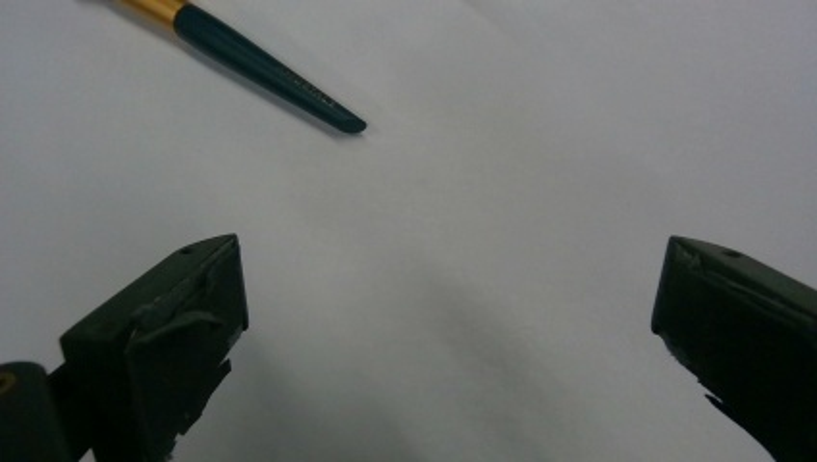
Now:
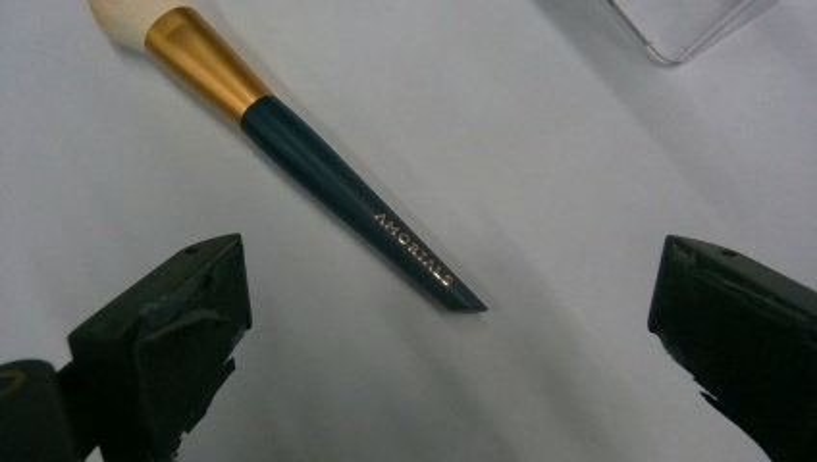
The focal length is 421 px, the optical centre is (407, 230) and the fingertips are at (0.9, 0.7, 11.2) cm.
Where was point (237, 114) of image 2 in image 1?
[169, 20]
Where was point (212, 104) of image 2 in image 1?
[148, 17]
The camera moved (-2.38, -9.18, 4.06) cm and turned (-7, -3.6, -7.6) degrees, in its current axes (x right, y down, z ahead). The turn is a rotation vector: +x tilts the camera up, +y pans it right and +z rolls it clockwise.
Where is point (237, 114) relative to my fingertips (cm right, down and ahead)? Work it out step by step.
Same point in image 1: (169, 20)
Lens distortion: small
Without the rotation = (169, 20) rotated by (7, 3.6, 7.6) degrees = (220, -71)
Shift in y = -71 − 114 = -185 px
Pixels from centre = -71 − 230 = -301 px
Depth = (focal length × move down − pixels from centre × move ahead) ÷ shift = (421 × (-9.18) − (-301) × 4.06) ÷ (-185) = (-3864.78 − (-1222.06)) ÷ (-185) = -2642.72 ÷ (-185) = 14.3 cm
Right of the camera = (x − centre x) × depth ÷ focal length = (237 − 407) × 14.3 ÷ 421 = -5.8 cm
Down from the camera = (y − centre y) × depth ÷ focal length = (114 − 230) × 14.3 ÷ 421 = -3.9 cm
Offset = (right, down, depth) − fingertips = (-5.8, -3.9, 14.3) − (0.9, 0.7, 11.2) = (-6.7, -4.6, 3.1) cm
Between the fingers? no
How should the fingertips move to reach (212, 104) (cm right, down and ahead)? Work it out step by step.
Same point in image 1: (148, 17)
Lens distortion: small
Without the rotation = (148, 17) rotated by (7, 3.6, 7.6) degrees = (200, -76)
Shift in y = -76 − 104 = -180 px
Pixels from centre = -76 − 230 = -306 px
Depth = (focal length × move down − pixels from centre × move ahead) ÷ shift = (421 × (-9.18) − (-306) × 4.06) ÷ (-180) = (-3864.78 − (-1242.36)) ÷ (-180) = -2622.42 ÷ (-180) = 14.6 cm
Right of the camera = (x − centre x) × depth ÷ focal length = (212 − 407) × 14.6 ÷ 421 = -6.8 cm
Down from the camera = (y − centre y) × depth ÷ focal length = (104 − 230) × 14.6 ÷ 421 = -4.4 cm
Offset = (right, down, depth) − fingertips = (-6.8, -4.4, 14.6) − (0.9, 0.7, 11.2) = (-7.7, -5.1, 3.4) cm
Between the fingers? no
